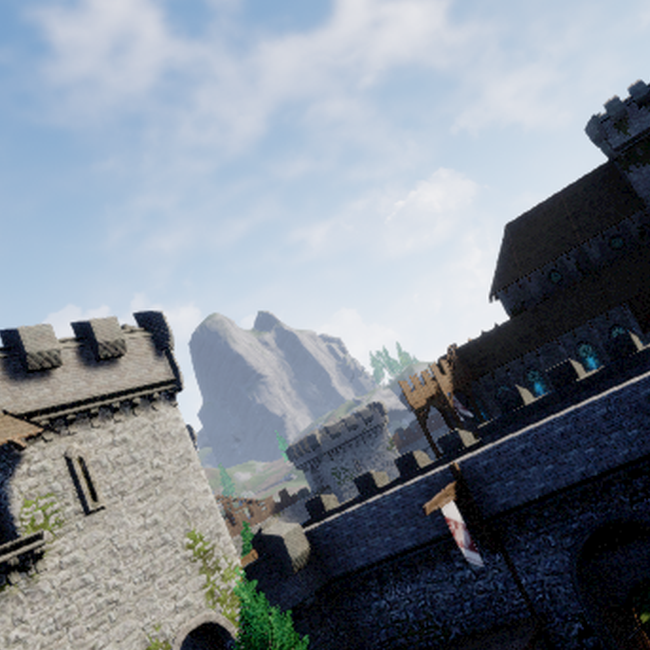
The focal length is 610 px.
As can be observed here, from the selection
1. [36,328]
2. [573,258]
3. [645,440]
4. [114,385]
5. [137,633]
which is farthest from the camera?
[573,258]

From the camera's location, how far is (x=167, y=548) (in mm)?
27825

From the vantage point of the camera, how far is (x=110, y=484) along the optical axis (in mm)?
27398

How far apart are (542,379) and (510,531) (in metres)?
25.5

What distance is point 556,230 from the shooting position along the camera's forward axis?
165ft

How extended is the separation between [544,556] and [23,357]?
73.7 feet

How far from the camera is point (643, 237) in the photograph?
148 feet

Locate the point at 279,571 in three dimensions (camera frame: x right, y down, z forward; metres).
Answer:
(-1.74, 11.26, 30.05)

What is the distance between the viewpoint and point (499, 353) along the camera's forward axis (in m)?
50.8

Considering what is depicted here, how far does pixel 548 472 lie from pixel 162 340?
19166 mm

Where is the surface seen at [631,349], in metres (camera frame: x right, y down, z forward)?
(13.76, 1.11, 25.26)

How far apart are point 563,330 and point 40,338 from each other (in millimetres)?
36327

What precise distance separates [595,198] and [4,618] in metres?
46.7

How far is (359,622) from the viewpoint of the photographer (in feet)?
102

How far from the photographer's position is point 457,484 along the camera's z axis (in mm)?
25922

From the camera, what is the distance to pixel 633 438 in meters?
21.8

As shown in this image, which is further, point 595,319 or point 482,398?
point 482,398

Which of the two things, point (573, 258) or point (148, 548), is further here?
point (573, 258)

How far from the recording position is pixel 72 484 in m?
26.4

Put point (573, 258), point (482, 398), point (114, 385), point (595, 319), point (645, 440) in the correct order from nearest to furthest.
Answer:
point (645, 440), point (114, 385), point (595, 319), point (573, 258), point (482, 398)

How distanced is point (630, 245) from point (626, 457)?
97.5 feet

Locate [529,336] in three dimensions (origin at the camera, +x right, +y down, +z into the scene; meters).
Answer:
(17.42, 0.90, 49.05)

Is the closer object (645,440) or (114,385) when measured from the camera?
(645,440)
